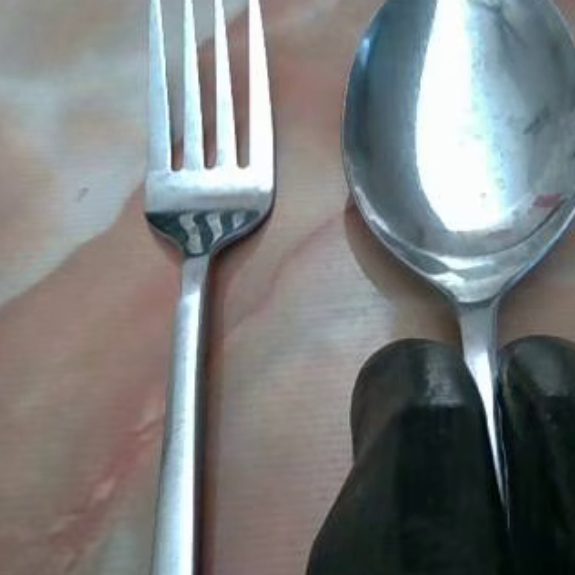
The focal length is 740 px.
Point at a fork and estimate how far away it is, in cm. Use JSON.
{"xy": [201, 224], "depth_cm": 12.7}
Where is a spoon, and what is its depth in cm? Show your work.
Location: (470, 104)
Edge pixels: (350, 188), (554, 243)
Size in pixels = sqrt((554 - 350)^2 + (243 - 188)^2) = 211 px
Actual size: about 3.7 cm
Depth = focal length * actual size / size in pixels = 740 * 3.7 / 211 = 13.0 cm
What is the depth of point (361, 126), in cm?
13.4
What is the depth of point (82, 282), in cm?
12.6
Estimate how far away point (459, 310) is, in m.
0.122
